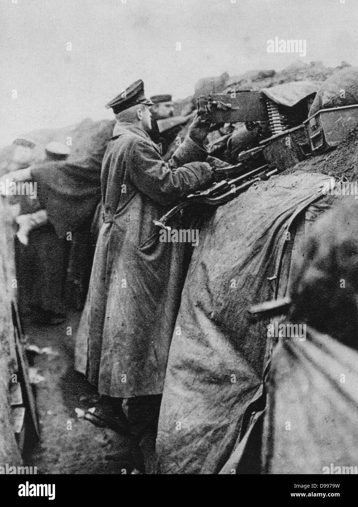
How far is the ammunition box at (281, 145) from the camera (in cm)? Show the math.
Edge pixels: (264, 157), (308, 137)
Actual span ≈ 27.5 cm
Span in the image = √((308 - 264)² + (157 - 137)²) = 48 px
Focal length ≈ 650 px
Distance from the camera = focal length × actual span / span in the image = 650 × 27.5 / 48 = 372.4 cm
